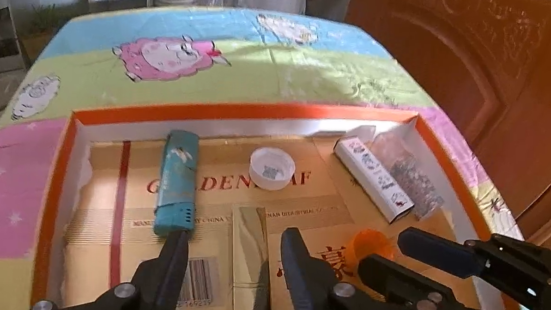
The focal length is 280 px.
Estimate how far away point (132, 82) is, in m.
0.257
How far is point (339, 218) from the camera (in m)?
0.178
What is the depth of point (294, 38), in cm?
37.5
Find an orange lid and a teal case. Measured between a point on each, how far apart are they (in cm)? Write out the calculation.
Orange lid: at (366, 243), depth ~ 15.6 cm
Teal case: at (176, 197), depth ~ 15.7 cm
Offset in the image plane ~ 11.7 cm
Depth offset = 15.7 - 15.6 = 0.1 cm
Distance = sqrt(offset in the image plane**2 + depth offset**2) = sqrt(11.7**2 + 0.1**2) = 11.7 cm
